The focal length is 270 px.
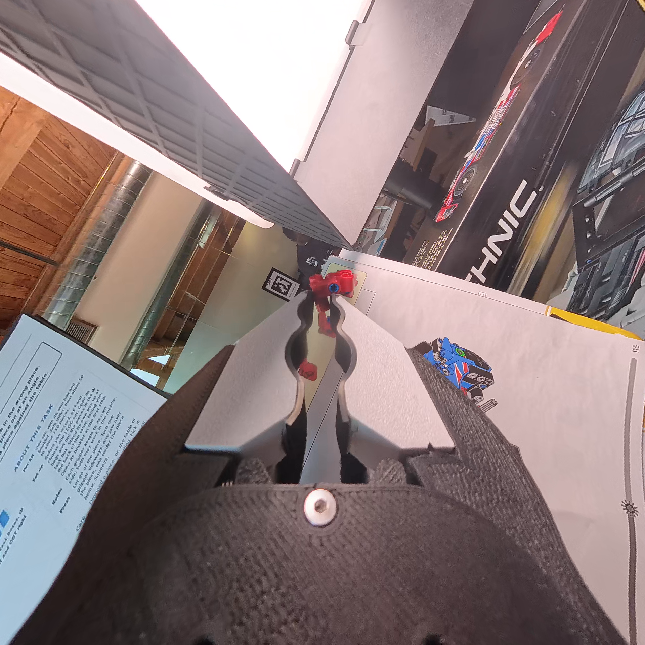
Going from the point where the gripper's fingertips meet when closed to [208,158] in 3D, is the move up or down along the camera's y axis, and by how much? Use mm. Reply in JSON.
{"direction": "up", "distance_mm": 48}

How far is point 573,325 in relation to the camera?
15.9cm

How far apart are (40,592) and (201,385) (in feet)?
0.69

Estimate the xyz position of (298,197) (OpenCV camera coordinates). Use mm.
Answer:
(-10, -52, 111)

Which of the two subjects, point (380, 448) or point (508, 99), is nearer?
point (380, 448)

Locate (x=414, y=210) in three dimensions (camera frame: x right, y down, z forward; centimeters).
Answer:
(52.1, -63.1, 153.0)

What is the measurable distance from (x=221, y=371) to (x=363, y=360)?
0.150 feet

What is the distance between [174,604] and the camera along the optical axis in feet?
0.13

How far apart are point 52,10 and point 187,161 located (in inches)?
2.75

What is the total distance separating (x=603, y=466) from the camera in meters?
0.13

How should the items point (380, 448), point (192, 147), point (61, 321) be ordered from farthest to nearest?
point (61, 321) > point (192, 147) > point (380, 448)

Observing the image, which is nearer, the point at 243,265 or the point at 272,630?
the point at 272,630

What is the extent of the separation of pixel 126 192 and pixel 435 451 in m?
3.12

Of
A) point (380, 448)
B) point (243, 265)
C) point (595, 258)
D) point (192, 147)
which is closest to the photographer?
point (380, 448)

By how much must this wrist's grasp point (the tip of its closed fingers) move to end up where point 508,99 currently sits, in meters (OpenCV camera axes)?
(0.127, -0.138, 0.032)

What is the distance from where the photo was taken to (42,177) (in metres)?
2.51

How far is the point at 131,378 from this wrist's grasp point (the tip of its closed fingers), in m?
0.15

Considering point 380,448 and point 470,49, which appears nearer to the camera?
point 380,448

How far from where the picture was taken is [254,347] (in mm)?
96

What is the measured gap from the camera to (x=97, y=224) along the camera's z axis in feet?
7.52

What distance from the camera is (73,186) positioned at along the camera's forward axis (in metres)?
2.85

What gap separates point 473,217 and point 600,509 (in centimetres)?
16.5

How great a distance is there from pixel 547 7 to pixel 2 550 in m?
0.52

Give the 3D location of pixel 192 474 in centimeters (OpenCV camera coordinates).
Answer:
(-2.8, 3.3, 5.9)

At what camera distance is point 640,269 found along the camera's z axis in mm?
188

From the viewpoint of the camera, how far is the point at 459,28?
0.547ft

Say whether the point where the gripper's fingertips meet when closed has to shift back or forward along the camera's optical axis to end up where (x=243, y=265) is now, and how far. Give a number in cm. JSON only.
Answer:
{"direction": "forward", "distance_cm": 339.0}
